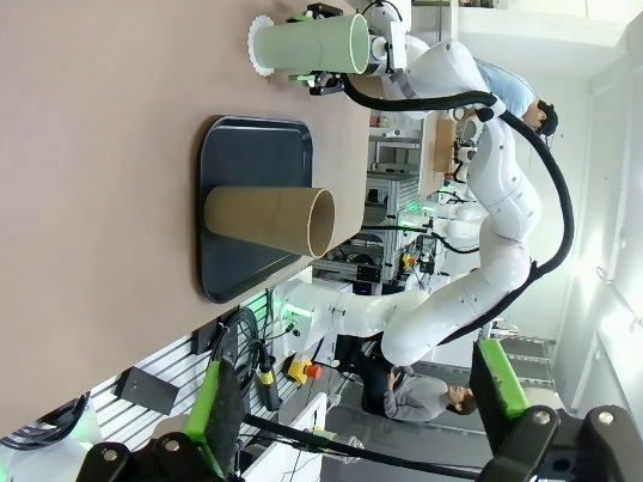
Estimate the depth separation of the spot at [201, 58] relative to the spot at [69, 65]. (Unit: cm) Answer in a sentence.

I'd say 17.2 cm.

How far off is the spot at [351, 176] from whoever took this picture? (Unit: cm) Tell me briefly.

Close to 111.1 cm.

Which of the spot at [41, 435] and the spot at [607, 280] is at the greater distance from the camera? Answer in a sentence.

The spot at [607, 280] is further away.

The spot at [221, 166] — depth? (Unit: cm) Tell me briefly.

Roughly 58.3 cm.

